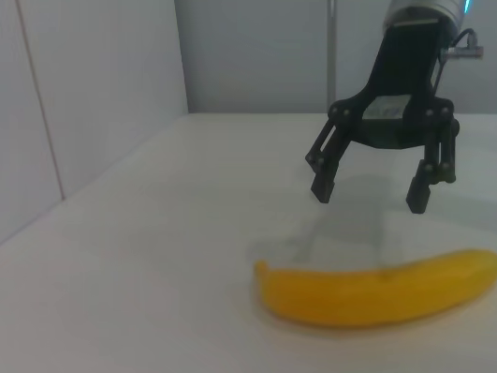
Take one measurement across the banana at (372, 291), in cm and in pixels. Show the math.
True size ≈ 16.9 cm
Endpoints: (260, 298), (493, 284)
Apparent size = √((493 − 260)² + (298 − 284)²) = 233 px
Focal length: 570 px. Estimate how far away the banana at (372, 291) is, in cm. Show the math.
Distance = focal length × true size ÷ apparent size = 570 × 16.9 ÷ 233 = 41.3 cm
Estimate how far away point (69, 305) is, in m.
0.462
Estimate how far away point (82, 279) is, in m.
0.497
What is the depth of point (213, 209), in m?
0.599
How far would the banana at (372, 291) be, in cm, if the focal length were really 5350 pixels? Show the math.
Distance = focal length × true size ÷ apparent size = 5350 × 16.9 ÷ 233 = 388.0 cm
